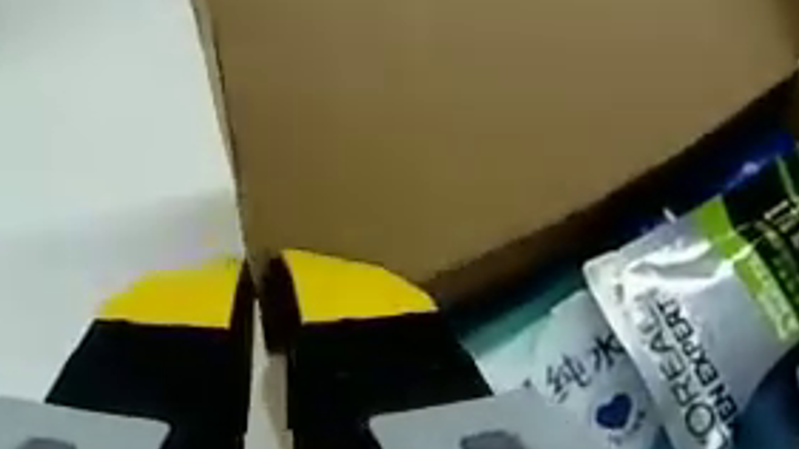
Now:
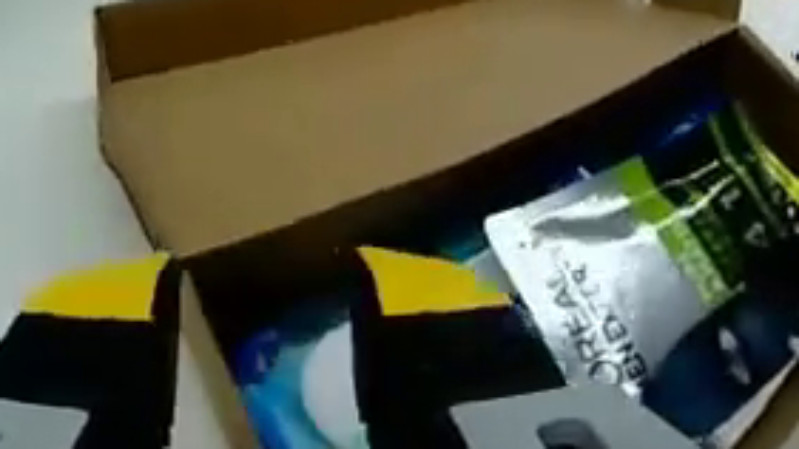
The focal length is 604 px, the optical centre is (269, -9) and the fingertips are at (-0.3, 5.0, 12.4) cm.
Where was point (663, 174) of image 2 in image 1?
[740, 216]
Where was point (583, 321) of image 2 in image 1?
[678, 365]
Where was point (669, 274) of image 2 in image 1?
[751, 314]
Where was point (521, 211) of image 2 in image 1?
[616, 255]
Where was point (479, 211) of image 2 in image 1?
[580, 256]
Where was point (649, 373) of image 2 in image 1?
[738, 413]
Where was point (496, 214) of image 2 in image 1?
[594, 258]
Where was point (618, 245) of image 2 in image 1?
[704, 287]
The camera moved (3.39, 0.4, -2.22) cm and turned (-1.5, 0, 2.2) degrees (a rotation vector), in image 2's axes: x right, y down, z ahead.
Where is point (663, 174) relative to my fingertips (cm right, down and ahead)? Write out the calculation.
Same point in image 1: (740, 216)
Lens distortion: too large to triangulate
Estimated depth ~ 20.4 cm
Right of the camera ~ 16.5 cm
Down from the camera ~ 7.7 cm
Offset = (right, down, depth) - fingertips = (16.5, 7.7, 20.4) - (-0.3, 5.0, 12.4) = (16.8, 2.7, 8.0) cm
Is that point where the fingertips would close? no
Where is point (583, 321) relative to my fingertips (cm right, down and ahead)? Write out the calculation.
Same point in image 1: (678, 365)
Lens distortion: too large to triangulate
Estimated depth ~ 16.2 cm
Right of the camera ~ 10.7 cm
Down from the camera ~ 11.2 cm
Offset = (right, down, depth) - fingertips = (10.7, 11.2, 16.2) - (-0.3, 5.0, 12.4) = (11.0, 6.2, 3.8) cm
Is that point where the fingertips would close? no
